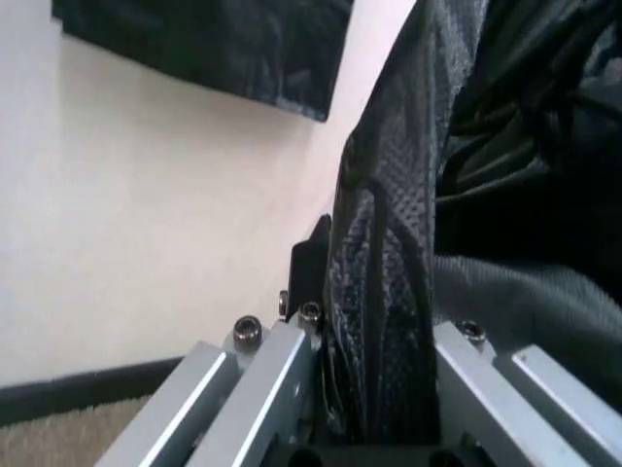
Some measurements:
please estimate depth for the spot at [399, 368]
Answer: Roughly 8.2 centimetres.
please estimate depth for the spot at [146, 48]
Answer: Roughly 28.4 centimetres.
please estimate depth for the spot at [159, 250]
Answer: Roughly 43.6 centimetres.
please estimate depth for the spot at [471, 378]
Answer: Roughly 7.0 centimetres.
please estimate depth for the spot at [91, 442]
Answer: Roughly 44.5 centimetres.
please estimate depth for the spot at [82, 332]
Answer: Roughly 42.5 centimetres.
